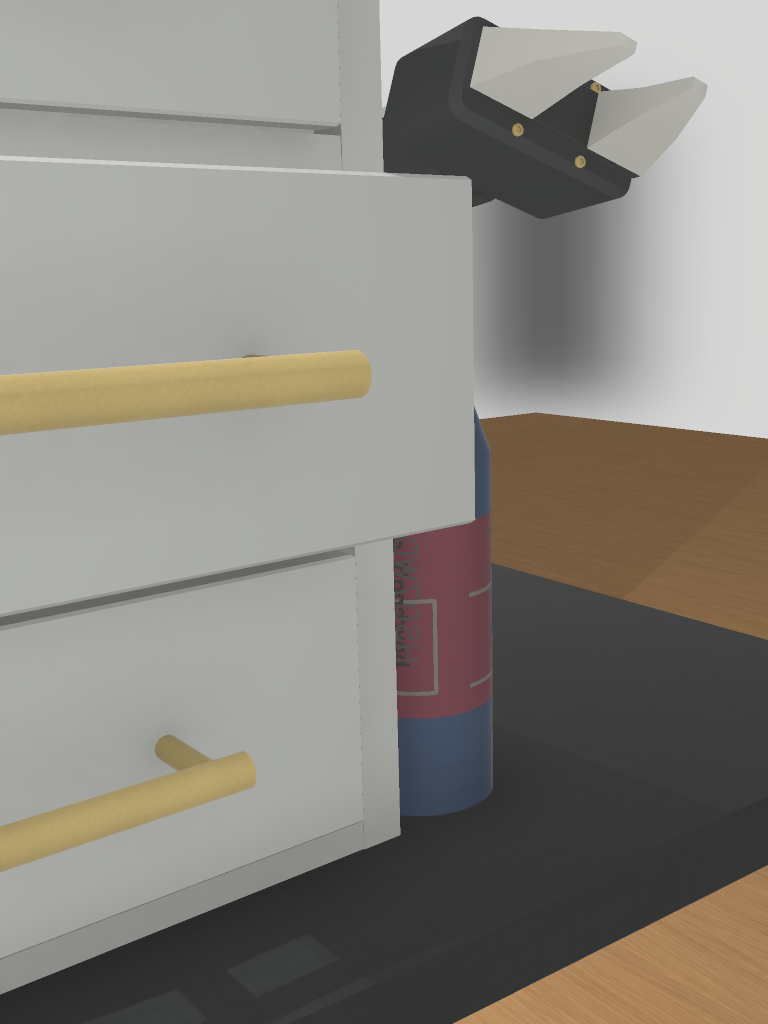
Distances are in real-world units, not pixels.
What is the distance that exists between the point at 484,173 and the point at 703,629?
12.01 inches

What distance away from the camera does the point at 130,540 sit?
0.861 feet

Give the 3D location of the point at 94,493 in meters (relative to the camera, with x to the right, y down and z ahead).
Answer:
(-0.065, -0.004, 0.255)

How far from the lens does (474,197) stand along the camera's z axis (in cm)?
52.4

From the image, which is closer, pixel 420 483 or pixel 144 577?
pixel 144 577

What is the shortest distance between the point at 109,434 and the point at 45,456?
0.051 ft

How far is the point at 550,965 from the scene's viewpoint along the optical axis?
38.5 cm

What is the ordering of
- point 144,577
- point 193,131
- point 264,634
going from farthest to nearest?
point 264,634 → point 193,131 → point 144,577

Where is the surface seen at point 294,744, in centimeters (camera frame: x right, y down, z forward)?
(-2.9, 7.7, 37.5)

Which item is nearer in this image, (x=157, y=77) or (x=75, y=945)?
(x=157, y=77)

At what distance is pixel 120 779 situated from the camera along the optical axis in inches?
13.27

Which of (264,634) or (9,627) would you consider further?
(264,634)

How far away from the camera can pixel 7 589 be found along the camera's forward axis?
0.246m

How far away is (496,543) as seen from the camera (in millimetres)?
3524

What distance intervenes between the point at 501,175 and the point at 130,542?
0.301 m

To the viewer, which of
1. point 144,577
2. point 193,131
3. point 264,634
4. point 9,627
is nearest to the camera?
point 144,577

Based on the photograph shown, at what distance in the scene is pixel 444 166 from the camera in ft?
1.642

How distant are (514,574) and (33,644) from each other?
0.515 metres

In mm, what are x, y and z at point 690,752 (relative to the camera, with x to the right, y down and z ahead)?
(132, 104, 492)

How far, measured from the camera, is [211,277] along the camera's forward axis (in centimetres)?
26.6

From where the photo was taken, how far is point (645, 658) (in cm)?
61.4

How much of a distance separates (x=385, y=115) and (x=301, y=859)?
0.309 meters

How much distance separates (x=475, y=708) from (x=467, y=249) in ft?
0.646
